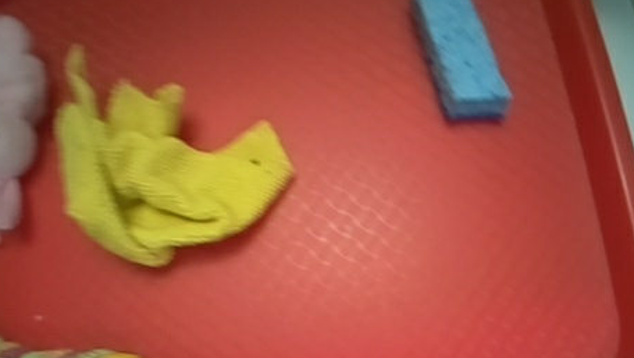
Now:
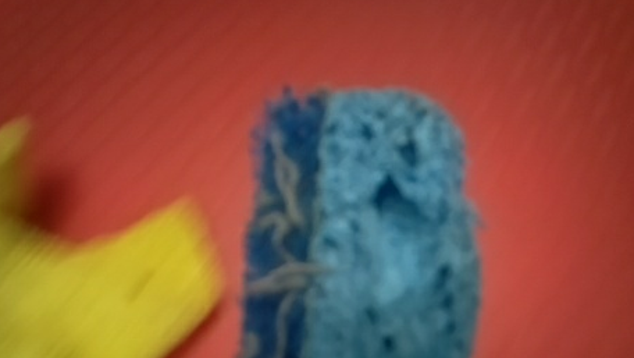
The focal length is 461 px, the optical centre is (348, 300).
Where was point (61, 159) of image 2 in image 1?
[188, 106]
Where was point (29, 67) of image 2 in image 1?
[156, 56]
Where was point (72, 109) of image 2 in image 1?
[189, 77]
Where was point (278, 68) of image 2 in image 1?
[303, 44]
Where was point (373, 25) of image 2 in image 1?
[351, 15]
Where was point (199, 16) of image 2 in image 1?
[253, 18]
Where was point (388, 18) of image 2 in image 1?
[359, 10]
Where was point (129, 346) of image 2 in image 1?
[253, 190]
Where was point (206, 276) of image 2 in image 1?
[284, 155]
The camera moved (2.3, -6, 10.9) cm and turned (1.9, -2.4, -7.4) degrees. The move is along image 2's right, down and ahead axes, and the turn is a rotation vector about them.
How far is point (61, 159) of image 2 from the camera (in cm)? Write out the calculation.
Match in image 1: (188, 106)
Lens distortion: too large to triangulate
Depth: about 12.7 cm
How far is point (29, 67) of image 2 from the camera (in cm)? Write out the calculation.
Match in image 1: (156, 56)
Lens distortion: too large to triangulate
Depth: about 13.0 cm
